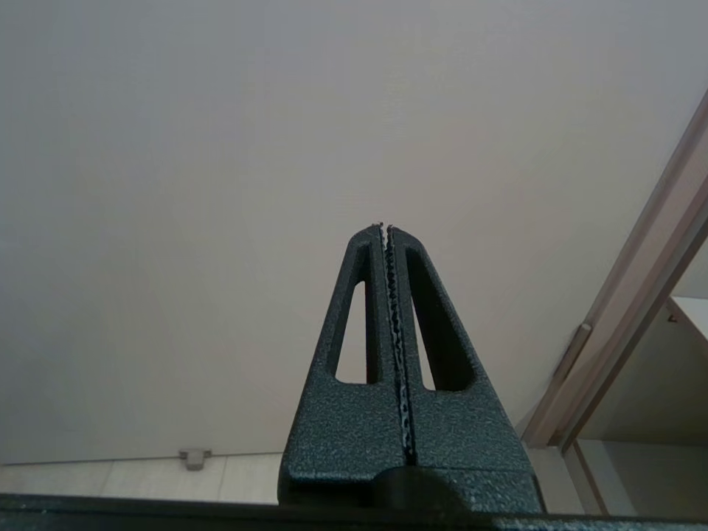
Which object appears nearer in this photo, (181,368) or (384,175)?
(384,175)

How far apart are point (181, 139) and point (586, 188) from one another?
0.456 meters

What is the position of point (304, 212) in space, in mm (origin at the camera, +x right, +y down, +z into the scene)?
(-58, -61, 538)

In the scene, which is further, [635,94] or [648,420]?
[648,420]

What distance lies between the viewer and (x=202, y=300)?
23.64 inches

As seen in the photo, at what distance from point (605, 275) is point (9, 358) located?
0.826 meters

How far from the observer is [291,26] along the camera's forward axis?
1.390ft

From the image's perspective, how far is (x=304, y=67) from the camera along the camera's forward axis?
44.6 centimetres

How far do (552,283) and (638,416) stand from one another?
13.47 inches

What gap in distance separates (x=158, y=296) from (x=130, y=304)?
1.58 inches

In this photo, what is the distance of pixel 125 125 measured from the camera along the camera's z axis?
46.0 centimetres

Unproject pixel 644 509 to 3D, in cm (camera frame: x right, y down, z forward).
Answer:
(46.3, 38.9, 76.1)

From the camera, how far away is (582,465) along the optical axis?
0.820 metres

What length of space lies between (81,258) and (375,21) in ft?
1.380

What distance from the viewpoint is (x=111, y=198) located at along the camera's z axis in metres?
0.504

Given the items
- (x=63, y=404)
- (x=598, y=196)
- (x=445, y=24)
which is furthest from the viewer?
(x=63, y=404)

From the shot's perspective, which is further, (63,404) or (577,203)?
(63,404)

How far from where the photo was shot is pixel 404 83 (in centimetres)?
46.4

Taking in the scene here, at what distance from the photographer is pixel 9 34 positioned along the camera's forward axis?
404mm

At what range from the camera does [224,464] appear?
805 millimetres

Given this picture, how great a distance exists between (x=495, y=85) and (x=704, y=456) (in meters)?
0.782

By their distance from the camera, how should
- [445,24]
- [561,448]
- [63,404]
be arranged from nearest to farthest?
[445,24] → [63,404] → [561,448]

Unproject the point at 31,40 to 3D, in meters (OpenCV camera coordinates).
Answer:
(-0.290, -0.202, 0.408)
